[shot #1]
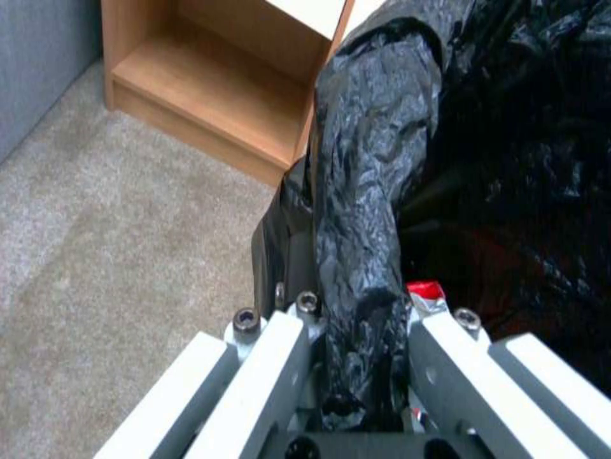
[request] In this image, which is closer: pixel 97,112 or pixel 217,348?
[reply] pixel 217,348
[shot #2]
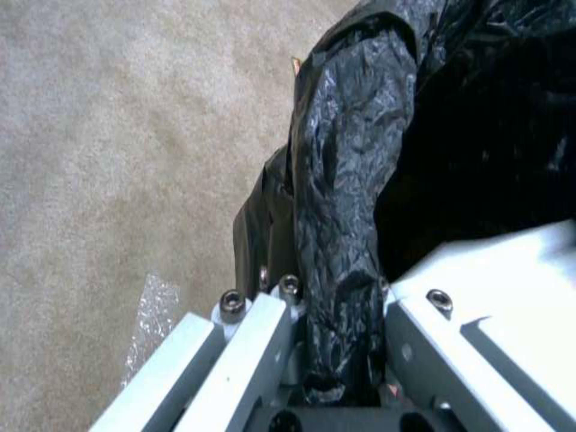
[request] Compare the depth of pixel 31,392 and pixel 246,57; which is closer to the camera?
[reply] pixel 31,392
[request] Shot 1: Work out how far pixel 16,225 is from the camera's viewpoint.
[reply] 0.442 meters
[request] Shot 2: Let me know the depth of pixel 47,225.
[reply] 0.351 meters
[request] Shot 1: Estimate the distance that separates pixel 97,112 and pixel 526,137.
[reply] 0.700 meters
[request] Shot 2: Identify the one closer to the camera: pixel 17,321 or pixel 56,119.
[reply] pixel 17,321
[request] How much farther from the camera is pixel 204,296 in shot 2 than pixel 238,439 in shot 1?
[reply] 0.370 meters
